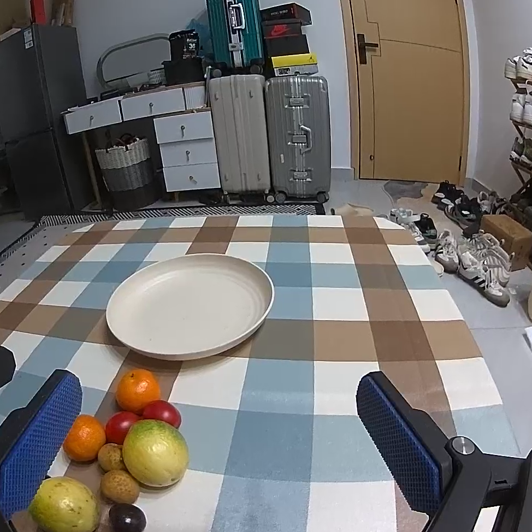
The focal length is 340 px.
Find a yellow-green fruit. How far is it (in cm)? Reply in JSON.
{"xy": [65, 508], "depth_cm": 16.9}
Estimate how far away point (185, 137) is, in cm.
214.8
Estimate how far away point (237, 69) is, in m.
1.881
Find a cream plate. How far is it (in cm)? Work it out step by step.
Pixel: (190, 304)
Edges: (107, 327), (274, 287)
Size in pixels = √((274 - 107)² + (327 - 287)²) = 172 px
Physical size ≈ 20.4 cm
Distance = focal length · physical size / size in pixels = 340 · 20.4 / 172 = 40.3 cm
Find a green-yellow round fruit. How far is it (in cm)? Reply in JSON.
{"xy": [155, 452], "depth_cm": 21.1}
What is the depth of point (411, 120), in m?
2.426
